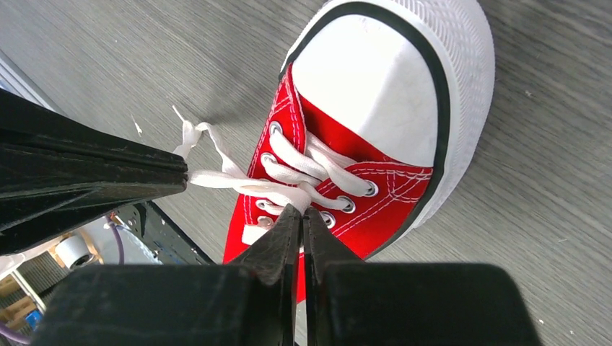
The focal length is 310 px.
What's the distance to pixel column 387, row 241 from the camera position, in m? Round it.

0.15 m

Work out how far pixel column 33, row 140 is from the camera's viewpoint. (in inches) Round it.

4 in

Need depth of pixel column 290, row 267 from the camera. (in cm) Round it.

8 cm

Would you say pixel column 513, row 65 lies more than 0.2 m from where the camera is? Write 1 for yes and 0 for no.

0

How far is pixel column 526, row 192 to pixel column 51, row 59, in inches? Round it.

19 in

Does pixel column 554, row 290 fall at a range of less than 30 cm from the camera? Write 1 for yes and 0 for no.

1

